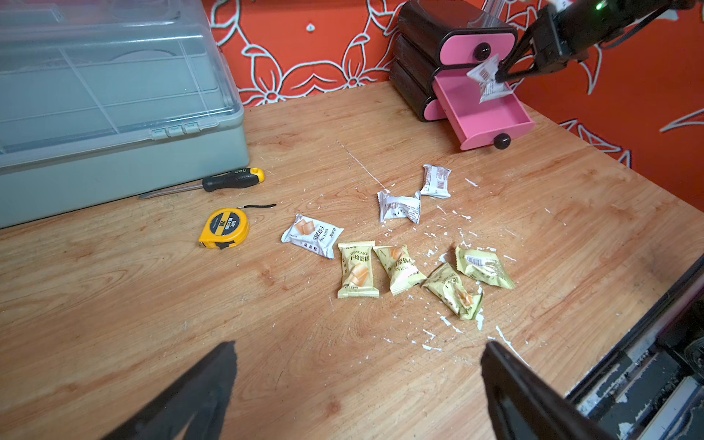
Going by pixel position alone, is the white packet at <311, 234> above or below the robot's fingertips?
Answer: above
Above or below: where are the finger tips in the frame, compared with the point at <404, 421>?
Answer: above
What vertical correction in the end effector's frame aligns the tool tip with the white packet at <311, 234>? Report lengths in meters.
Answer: 0.104 meters down
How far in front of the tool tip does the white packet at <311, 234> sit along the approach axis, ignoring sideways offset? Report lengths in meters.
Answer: 0.252 meters
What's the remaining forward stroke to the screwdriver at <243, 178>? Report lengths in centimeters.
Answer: 33.7 centimeters
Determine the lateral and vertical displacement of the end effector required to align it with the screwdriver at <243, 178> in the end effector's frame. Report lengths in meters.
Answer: 0.190 meters left and 0.052 meters down
